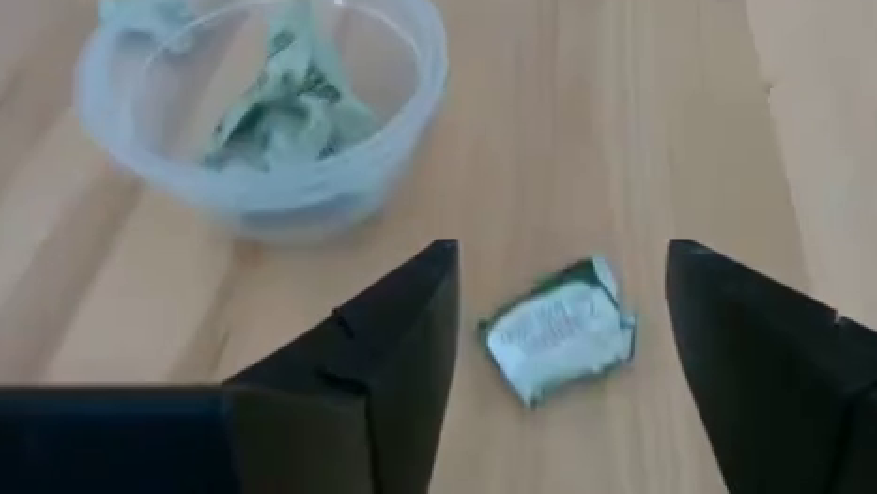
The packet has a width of 3 cm.
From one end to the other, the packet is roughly 4 cm.
